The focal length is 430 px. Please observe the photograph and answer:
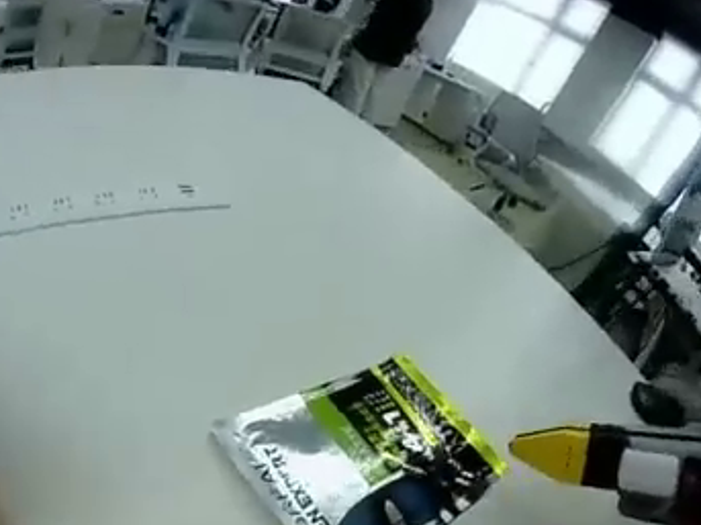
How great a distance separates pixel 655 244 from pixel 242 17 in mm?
2372

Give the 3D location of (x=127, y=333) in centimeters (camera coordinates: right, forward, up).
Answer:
(-14.2, 24.6, -4.0)

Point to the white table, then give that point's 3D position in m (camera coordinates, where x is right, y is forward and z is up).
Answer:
(92, 295), at (-0.178, 0.261, -0.014)

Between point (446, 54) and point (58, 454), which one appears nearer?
point (58, 454)

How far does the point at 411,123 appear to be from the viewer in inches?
168.15

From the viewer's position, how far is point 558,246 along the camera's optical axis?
1904mm

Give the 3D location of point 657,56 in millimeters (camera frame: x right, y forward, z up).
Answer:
(2673, 2848, 2062)

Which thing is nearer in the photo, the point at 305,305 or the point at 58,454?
the point at 58,454

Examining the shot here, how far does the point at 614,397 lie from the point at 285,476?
1.332ft

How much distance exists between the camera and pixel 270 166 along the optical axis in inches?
20.64

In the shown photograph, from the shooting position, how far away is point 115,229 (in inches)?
12.76

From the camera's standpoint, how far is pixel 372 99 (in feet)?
10.75

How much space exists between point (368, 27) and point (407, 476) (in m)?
3.20

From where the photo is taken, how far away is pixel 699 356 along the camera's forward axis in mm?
1405

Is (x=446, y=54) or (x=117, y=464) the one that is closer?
(x=117, y=464)

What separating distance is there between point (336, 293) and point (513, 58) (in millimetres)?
4338

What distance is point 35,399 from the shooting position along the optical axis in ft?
0.60

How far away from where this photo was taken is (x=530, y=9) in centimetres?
357.2
